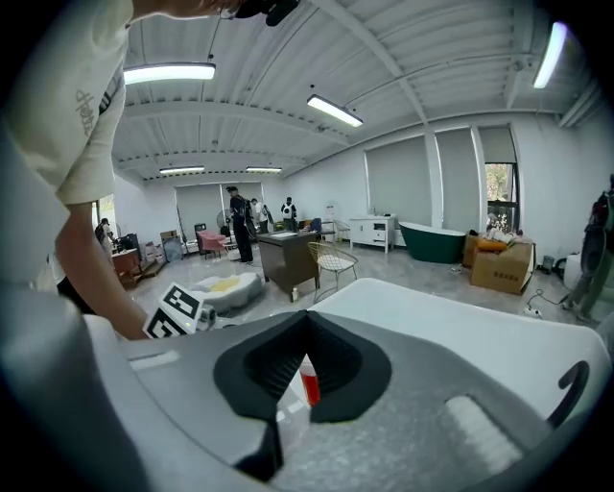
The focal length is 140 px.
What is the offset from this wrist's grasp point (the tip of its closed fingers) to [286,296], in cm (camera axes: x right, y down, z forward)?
(-25.1, 59.3, 160.3)

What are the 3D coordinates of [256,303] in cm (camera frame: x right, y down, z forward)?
(-60.5, 70.8, 160.9)

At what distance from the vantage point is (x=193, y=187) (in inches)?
153.90

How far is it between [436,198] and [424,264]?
1339 millimetres

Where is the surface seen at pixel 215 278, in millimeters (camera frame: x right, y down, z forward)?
(-1321, 494, 1854)

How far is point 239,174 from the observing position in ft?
14.89

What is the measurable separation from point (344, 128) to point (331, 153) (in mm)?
1000

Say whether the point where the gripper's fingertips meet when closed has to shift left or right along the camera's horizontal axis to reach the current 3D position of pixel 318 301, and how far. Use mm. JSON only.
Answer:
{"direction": "right", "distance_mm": 125}

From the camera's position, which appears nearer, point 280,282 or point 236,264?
point 280,282

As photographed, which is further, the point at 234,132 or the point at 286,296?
the point at 234,132

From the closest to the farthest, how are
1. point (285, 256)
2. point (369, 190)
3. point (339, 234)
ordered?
point (285, 256)
point (369, 190)
point (339, 234)

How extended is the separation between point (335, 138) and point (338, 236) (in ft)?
8.34

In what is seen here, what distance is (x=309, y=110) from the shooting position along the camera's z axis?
195.7 cm

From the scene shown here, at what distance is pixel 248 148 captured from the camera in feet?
10.27

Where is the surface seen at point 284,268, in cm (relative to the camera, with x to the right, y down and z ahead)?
(-24.3, 26.3, 151.3)

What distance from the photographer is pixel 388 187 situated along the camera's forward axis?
294.4 cm

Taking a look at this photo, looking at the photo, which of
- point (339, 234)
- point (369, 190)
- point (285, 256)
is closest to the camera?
point (285, 256)

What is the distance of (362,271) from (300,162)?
380.3 cm

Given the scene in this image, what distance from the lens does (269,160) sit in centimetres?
378.4

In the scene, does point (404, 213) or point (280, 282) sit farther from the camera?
point (404, 213)

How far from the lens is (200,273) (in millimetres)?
2678

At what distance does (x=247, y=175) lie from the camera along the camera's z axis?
4679 mm

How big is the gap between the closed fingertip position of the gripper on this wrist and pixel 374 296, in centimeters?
84.3

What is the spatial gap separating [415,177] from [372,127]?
1.41 meters

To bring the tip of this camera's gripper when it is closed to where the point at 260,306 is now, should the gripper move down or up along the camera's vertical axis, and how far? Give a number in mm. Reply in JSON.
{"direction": "down", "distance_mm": 662}

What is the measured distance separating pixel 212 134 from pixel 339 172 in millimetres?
3197

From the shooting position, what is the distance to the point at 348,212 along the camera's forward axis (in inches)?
150.44
